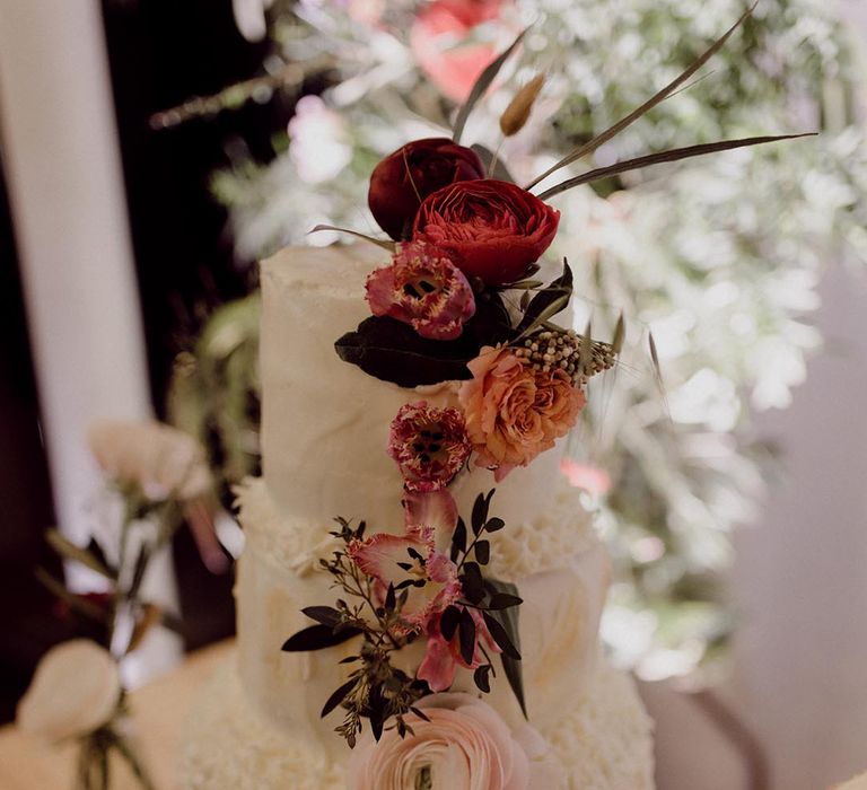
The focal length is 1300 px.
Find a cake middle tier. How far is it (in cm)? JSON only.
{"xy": [517, 558], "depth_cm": 63.9}
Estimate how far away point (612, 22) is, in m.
0.84
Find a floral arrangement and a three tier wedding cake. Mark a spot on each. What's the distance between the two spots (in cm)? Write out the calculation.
Floral arrangement: pixel (492, 423), depth ≈ 53.3 cm
Three tier wedding cake: pixel (428, 497), depth ≈ 55.6 cm
Offset in the image plane ≈ 4.1 cm
Depth offset = 55.6 - 53.3 = 2.3 cm
Distance = √(offset in the image plane² + depth offset²) = √(4.1² + 2.3²) = 4.7 cm
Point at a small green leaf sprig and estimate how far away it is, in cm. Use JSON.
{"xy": [391, 632], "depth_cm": 55.9}
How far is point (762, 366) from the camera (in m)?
0.90
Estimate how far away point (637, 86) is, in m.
0.84
